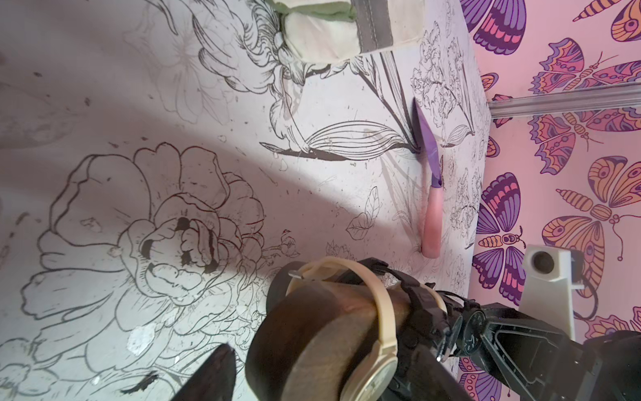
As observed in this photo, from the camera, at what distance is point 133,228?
12.7 cm

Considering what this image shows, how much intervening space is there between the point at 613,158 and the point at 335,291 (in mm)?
847

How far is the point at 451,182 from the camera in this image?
515 millimetres

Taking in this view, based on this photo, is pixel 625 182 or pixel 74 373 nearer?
pixel 74 373

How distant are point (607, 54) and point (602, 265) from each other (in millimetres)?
415

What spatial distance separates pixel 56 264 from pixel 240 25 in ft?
0.463

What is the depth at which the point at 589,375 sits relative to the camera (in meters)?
0.232

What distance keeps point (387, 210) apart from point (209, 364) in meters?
0.268

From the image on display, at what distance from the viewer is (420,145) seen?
38.2 cm

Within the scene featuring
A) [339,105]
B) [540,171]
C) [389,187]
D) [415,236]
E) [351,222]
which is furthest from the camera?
[540,171]

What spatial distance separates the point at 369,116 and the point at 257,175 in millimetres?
148

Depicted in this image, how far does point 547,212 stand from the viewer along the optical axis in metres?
0.671

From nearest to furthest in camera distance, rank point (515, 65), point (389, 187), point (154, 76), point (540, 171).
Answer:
point (154, 76)
point (389, 187)
point (515, 65)
point (540, 171)

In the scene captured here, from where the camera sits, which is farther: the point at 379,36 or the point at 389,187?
the point at 389,187

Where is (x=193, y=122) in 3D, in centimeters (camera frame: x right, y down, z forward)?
(-6.6, -3.8, 14.5)

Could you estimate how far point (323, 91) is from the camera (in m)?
0.220

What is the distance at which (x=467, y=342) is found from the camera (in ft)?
0.841

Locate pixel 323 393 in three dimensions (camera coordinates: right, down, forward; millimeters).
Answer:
(1, 71, 106)

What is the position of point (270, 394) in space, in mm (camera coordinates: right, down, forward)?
(-17, 61, 91)

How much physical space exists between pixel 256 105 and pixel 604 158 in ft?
2.741

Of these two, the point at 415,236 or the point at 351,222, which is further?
the point at 415,236

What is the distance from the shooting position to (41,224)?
4.10 inches

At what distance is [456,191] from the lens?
0.552 m
